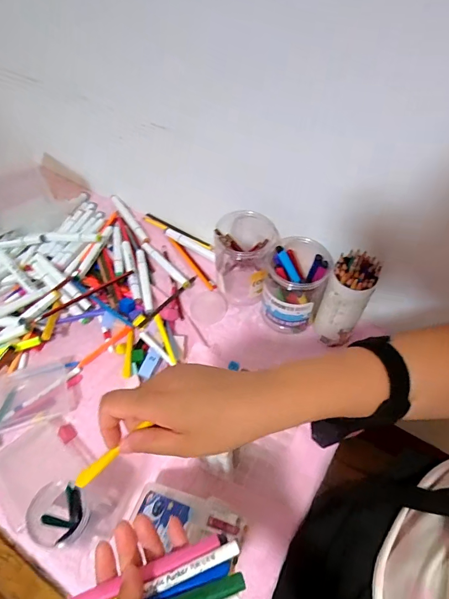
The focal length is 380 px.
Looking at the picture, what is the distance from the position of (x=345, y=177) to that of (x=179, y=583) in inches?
18.84

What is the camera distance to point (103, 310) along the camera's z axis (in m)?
0.68

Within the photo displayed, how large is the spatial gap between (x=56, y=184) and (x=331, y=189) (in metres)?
0.74

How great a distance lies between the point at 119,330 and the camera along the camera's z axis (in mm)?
654

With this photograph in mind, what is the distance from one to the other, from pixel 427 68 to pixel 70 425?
62.0 cm

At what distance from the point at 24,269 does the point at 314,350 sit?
56.8 cm

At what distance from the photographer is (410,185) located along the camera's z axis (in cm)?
46.9

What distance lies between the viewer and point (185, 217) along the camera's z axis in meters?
0.78

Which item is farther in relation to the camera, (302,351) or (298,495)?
(302,351)

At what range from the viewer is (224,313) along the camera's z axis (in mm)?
697

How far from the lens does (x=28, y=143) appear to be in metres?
0.92

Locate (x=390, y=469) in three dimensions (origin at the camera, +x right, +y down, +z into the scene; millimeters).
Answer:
(190, 195, 432)

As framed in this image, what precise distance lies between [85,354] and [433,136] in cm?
59.5

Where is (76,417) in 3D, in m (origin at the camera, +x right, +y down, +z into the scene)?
(-0.233, 0.184, 0.590)

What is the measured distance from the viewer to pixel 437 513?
33.5cm

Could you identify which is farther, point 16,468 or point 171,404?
point 16,468

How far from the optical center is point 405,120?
1.289 feet

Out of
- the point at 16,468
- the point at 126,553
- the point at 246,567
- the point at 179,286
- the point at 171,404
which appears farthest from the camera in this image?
the point at 179,286

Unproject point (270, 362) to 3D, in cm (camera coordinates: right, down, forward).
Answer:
(8.0, 10.9, 65.3)

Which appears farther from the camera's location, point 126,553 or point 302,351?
point 302,351

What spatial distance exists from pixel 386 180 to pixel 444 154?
0.244 feet

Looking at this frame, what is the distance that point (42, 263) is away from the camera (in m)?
0.71

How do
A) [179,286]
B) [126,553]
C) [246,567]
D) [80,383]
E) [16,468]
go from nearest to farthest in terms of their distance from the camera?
[126,553], [246,567], [16,468], [80,383], [179,286]
